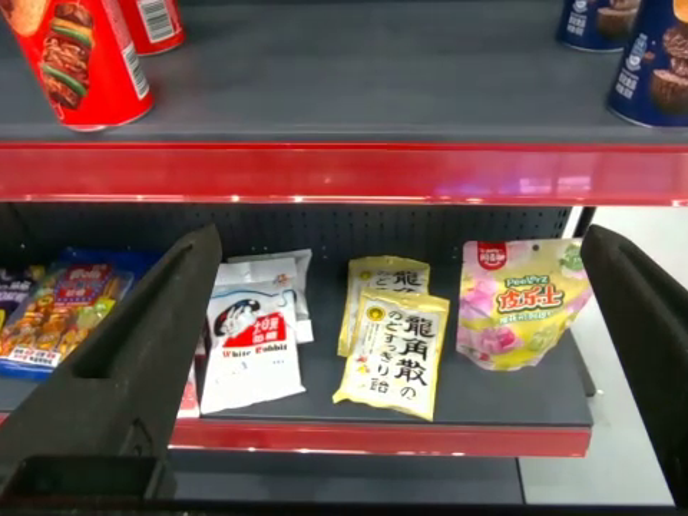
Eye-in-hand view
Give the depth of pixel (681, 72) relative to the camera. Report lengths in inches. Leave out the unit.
11.2
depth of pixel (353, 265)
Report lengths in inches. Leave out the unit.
31.1
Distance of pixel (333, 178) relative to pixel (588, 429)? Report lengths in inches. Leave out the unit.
21.0
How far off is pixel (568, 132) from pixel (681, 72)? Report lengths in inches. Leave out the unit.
2.9
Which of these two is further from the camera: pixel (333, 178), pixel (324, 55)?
pixel (324, 55)
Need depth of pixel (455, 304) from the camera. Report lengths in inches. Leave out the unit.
29.7
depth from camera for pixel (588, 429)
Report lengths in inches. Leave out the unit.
24.4
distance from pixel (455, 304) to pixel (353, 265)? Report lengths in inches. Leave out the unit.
7.0
